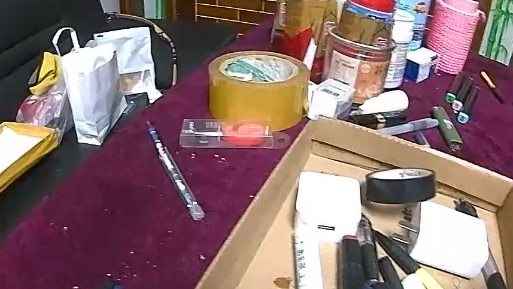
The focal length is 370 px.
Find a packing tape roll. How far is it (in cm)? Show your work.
Location: (256, 87)
Edge pixels: (208, 88), (307, 93)
Size in the image = sqrt((307 - 208)**2 + (93 - 88)**2) = 99 px
Physical size ~ 10.1 cm
Depth = focal length * physical size / size in the image = 370 * 10.1 / 99 = 37.7 cm
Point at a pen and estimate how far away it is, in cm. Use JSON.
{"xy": [175, 171], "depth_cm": 30.4}
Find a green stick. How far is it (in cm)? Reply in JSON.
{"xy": [448, 129], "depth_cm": 38.5}
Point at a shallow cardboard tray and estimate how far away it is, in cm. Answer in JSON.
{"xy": [223, 264], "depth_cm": 20.0}
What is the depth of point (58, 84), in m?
0.881
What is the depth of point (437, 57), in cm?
54.2
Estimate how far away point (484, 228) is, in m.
0.231
